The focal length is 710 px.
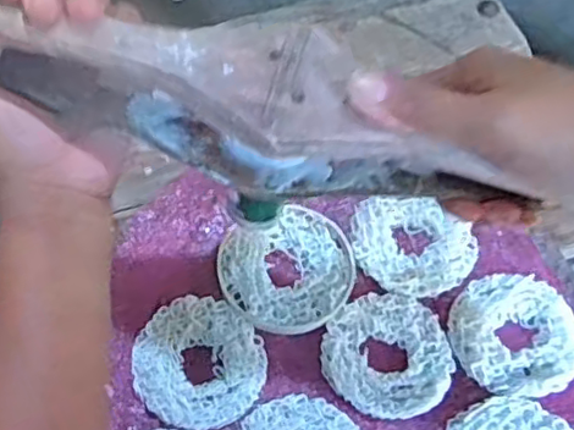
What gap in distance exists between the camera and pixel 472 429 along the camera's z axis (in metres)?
0.42

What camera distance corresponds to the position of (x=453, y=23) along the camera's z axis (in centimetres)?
59.4

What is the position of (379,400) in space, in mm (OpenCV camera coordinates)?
(55, 113, 428)

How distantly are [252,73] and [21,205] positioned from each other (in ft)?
0.42

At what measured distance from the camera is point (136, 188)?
19.82 inches

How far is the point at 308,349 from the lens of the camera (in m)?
0.44

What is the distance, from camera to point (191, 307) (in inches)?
17.37

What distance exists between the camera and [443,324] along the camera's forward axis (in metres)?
0.46

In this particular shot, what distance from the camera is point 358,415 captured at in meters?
0.43

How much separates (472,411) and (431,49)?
0.28 meters

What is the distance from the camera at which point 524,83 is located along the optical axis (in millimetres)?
308

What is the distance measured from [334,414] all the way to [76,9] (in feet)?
0.86

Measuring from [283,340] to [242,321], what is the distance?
1.12 inches

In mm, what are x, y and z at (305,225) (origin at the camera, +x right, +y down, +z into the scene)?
(11, 8, 480)

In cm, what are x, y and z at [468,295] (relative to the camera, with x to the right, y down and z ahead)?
(11.5, 5.3, 47.1)

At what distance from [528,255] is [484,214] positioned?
14.6cm

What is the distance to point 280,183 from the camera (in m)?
0.35

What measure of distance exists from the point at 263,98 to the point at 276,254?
0.18 metres
